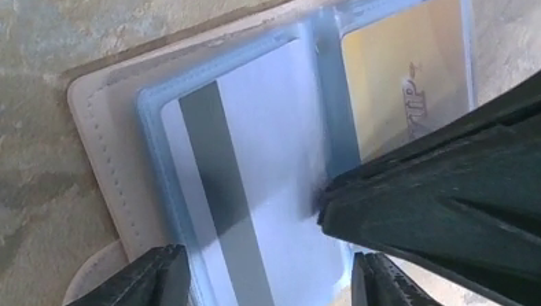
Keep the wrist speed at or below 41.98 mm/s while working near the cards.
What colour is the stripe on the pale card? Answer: Dark grey
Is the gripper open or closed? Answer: Open
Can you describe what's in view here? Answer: A card holder with clear, blue-tinted sleeves lies open on a rough, stone-like surface. One sleeve holds a pale card with a dark stripe, and the next holds a gold card. Black gripper fingers reach in from the right and bottom of the view.
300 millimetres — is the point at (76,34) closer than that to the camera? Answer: Yep
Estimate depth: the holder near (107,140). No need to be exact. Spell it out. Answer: One hundred forty-six millimetres
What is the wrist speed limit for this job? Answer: 41.98 mm/s
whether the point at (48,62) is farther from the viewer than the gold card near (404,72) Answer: Nope
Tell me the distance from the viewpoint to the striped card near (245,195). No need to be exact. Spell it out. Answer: One hundred sixty-eight millimetres
